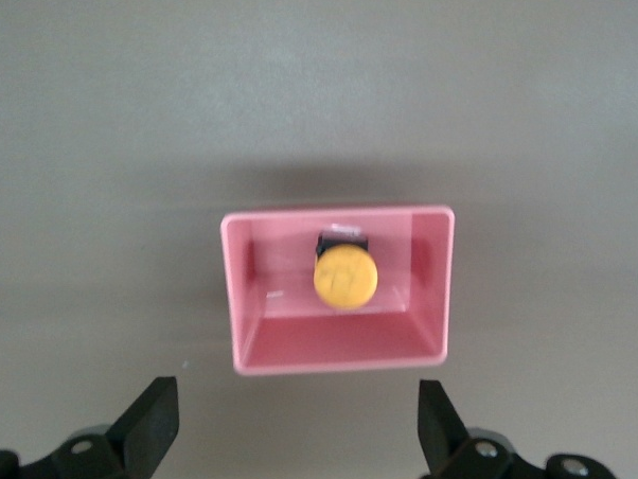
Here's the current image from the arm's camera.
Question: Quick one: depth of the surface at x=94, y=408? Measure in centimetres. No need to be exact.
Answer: From the lens, the surface at x=94, y=408 is about 35cm away.

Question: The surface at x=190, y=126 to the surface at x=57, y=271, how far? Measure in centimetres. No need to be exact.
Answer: A string stretched from the surface at x=190, y=126 to the surface at x=57, y=271 would measure 16cm.

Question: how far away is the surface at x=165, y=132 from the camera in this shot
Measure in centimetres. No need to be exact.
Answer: The surface at x=165, y=132 sits 30cm from the camera.

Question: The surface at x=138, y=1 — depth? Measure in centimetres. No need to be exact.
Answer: The distance from the camera to the surface at x=138, y=1 is 28cm.

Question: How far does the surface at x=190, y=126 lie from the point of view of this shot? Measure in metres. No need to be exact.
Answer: Along the camera's viewing axis, the surface at x=190, y=126 is 0.30m out.

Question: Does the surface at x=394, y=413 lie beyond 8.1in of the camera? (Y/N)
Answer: Y.

